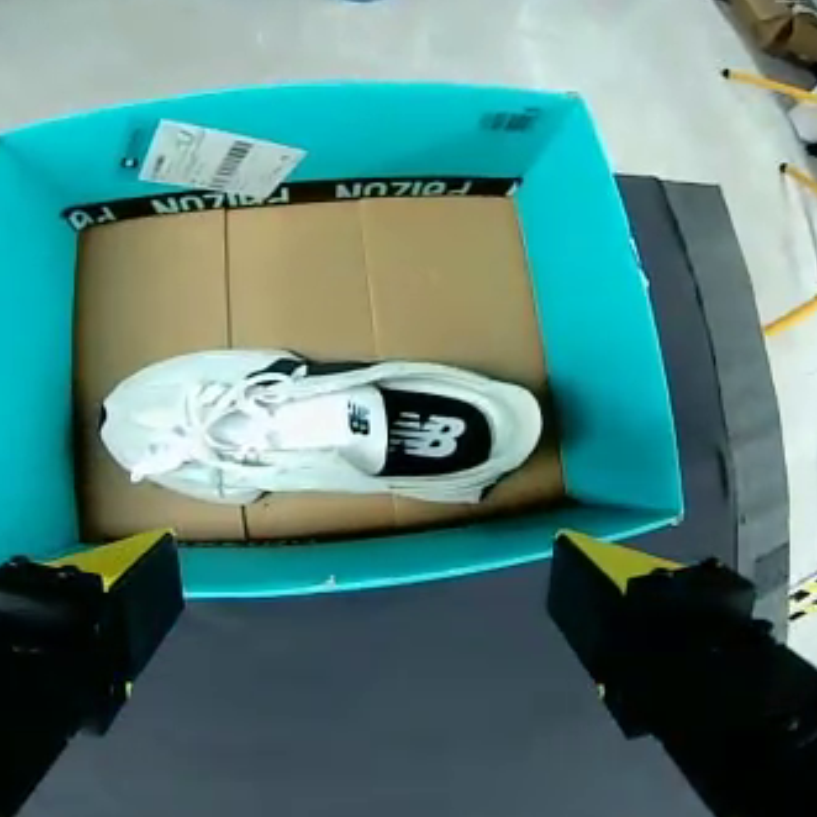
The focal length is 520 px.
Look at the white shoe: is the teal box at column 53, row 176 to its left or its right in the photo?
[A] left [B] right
[A]
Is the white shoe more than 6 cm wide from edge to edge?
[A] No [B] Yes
[B]
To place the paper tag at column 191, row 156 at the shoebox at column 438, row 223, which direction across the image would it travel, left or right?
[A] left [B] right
[B]
